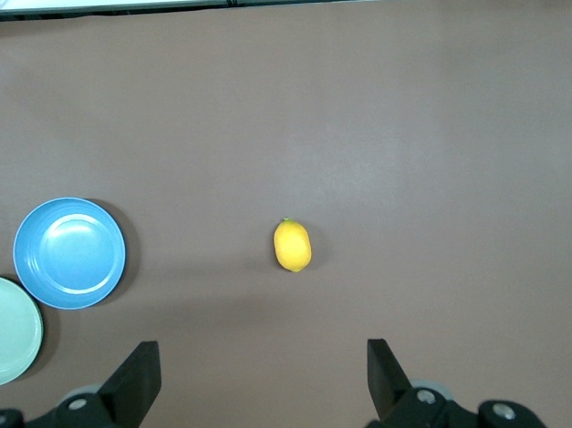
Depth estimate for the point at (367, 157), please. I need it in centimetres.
around 62.4 cm
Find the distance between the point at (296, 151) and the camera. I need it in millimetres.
around 628 mm
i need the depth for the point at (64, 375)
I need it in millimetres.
around 640 mm
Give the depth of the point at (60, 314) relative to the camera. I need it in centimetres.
around 64.0 cm
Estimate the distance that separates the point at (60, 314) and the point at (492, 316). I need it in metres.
around 0.778 m
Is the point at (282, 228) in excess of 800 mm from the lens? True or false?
false
